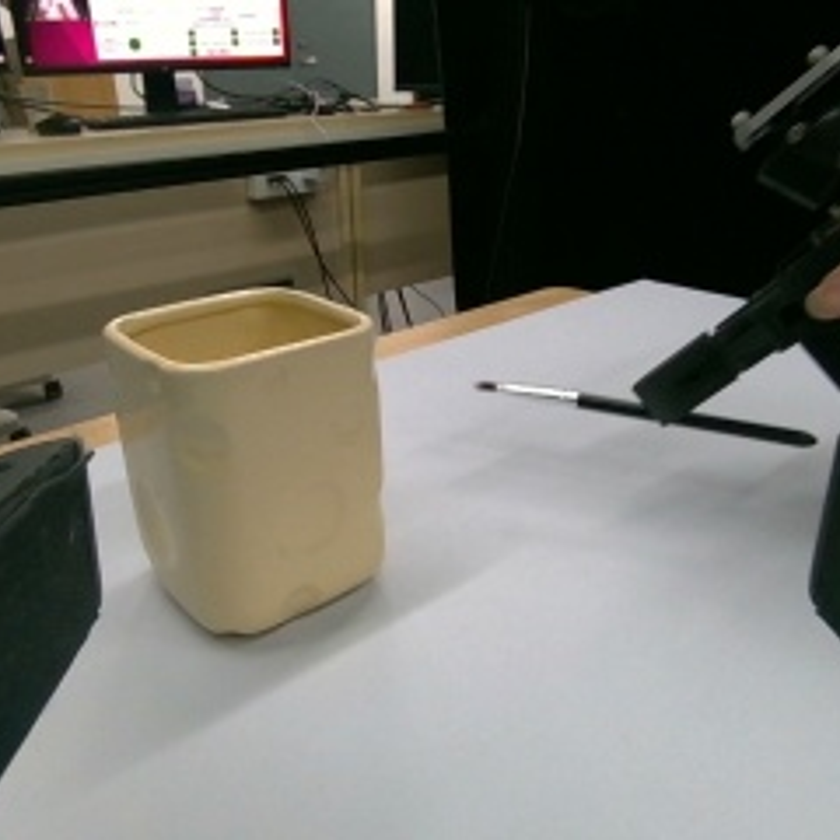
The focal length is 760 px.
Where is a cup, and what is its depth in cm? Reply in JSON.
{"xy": [239, 365], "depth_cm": 23.4}
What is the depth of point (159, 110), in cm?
183.7
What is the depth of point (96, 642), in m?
0.28
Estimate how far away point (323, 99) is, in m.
1.79
